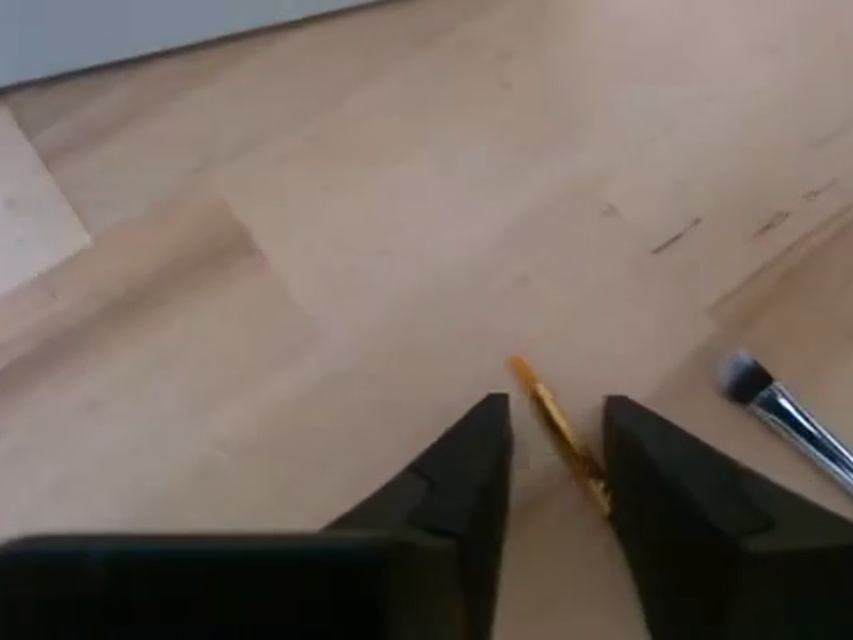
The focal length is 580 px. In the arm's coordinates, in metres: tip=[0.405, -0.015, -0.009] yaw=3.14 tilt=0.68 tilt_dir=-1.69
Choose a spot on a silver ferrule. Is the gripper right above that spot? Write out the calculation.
Silver ferrule: at (775, 408)
Spot straight below the gripper: (559, 425)
Error right in the picture ≈ 0.043 m
Error up in the picture ≈ 0.003 m
Picture right, in the arm's axes = (cos(yaw), sin(yaw)) = (cos(3.14), sin(3.14)) = (-1.000, 0.002)
Picture up, in the arm's axes = (-sin(yaw), cos(yaw)) = (-0.002, -1.000)
Move = error right * picture right + error up * picture up = 0.043 * (-1.000, 0.002) + 0.003 * (-0.002, -1.000) = (-0.043, -0.003) m
Target = tip + move = (0.405, -0.015) + (-0.043, -0.003) = (0.362, -0.018) m
Length of the move = sqrt((-0.043)^2 + (-0.003)^2) = 0.043 m
Lined up (within 0.02 m)? 0.043 >= 0.02, so no
